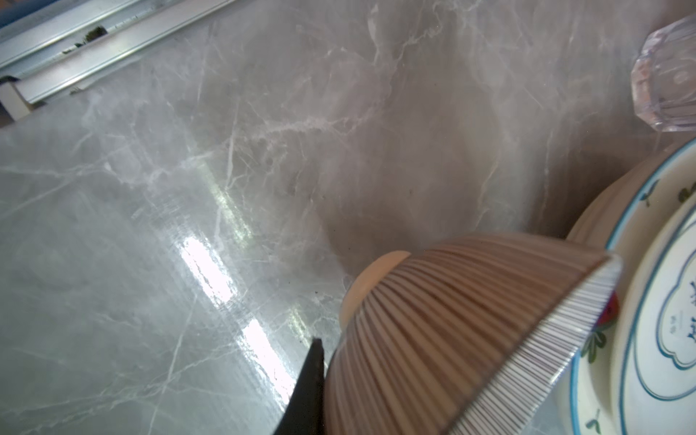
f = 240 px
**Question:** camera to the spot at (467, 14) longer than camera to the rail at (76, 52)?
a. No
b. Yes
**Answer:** b.

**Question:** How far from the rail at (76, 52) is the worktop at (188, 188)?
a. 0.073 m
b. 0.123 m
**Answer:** a.

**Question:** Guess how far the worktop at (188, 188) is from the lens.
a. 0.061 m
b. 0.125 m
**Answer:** b.

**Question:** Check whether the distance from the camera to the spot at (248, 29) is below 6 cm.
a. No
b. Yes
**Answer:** a.

